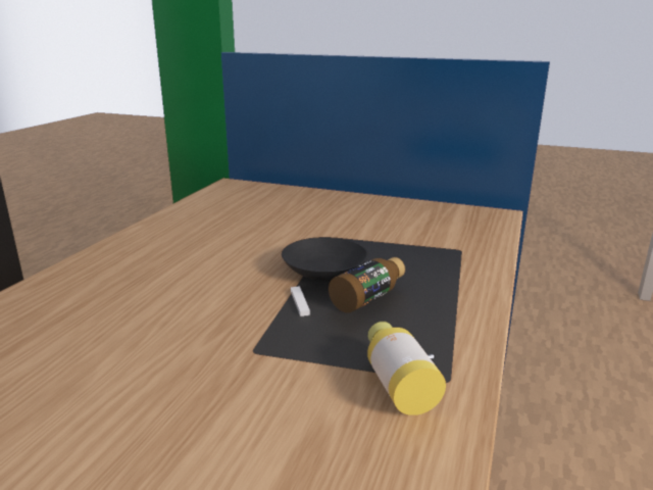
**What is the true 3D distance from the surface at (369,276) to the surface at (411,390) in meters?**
0.227m

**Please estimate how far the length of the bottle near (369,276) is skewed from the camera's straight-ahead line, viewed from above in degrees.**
43°

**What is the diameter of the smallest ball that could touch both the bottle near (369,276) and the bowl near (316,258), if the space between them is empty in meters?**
0.012m

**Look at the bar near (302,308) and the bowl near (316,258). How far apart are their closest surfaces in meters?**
0.020m

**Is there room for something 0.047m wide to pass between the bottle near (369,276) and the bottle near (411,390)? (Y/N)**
Y

